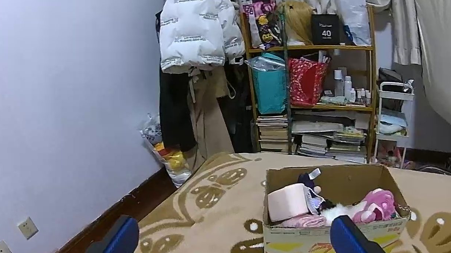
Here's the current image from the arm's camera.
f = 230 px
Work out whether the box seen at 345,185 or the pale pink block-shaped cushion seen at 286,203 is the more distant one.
The box
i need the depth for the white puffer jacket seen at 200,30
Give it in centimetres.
Around 89.7 centimetres
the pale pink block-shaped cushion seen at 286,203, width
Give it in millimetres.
Around 51 millimetres
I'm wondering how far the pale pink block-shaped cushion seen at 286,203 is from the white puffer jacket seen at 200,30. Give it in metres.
Around 0.857 metres
